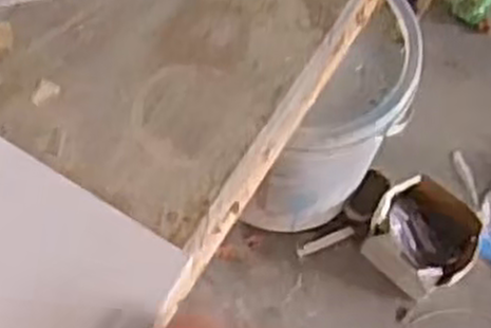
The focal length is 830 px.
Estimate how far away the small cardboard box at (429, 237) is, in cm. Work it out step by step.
Edge pixels: (383, 193), (469, 271)
Real span ≈ 18.0 cm
Span in the image = √((469 − 383)² + (271 − 193)²) = 116 px
Depth = focal length × real span ÷ span in the image = 830 × 18.0 ÷ 116 = 128.8 cm
